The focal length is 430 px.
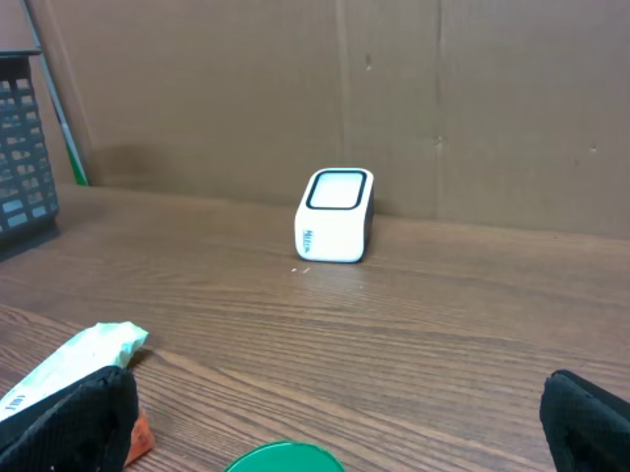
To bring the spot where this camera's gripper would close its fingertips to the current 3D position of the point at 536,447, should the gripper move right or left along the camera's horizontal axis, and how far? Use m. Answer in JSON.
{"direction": "right", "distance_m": 0.144}

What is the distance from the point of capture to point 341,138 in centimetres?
66.0

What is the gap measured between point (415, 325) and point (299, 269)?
17.8cm

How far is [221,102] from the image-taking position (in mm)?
747

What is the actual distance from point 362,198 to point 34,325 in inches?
15.81

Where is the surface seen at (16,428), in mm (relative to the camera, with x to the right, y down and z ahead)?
(-46, 30, 68)

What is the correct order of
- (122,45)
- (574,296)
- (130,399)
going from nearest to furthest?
1. (130,399)
2. (574,296)
3. (122,45)

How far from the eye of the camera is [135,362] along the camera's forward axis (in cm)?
40.7

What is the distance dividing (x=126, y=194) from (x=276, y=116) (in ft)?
1.343

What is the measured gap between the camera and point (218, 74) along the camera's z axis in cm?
72.4

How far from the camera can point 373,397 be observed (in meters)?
0.335

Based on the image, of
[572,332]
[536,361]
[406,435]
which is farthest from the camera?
[572,332]

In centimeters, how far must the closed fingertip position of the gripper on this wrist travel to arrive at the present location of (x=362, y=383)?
27.1

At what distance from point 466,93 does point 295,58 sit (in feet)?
0.854

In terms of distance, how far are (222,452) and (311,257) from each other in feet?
0.925

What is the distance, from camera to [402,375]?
352mm

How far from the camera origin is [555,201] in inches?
21.52

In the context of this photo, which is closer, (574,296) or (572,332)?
(572,332)

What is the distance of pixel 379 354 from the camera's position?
1.240 feet

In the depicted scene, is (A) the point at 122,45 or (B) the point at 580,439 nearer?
(B) the point at 580,439

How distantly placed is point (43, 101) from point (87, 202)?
268mm

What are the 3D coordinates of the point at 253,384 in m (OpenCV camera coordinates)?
(-0.051, 0.125, 0.362)

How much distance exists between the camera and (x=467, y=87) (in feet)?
1.774

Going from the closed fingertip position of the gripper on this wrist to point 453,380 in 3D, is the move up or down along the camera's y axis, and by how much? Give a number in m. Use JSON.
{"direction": "down", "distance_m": 0.084}

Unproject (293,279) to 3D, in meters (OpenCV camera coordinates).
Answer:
(-0.025, 0.053, 0.518)

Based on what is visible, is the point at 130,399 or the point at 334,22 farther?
the point at 334,22

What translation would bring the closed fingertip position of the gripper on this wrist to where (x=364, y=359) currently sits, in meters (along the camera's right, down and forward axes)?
(0.039, 0.075, 0.280)
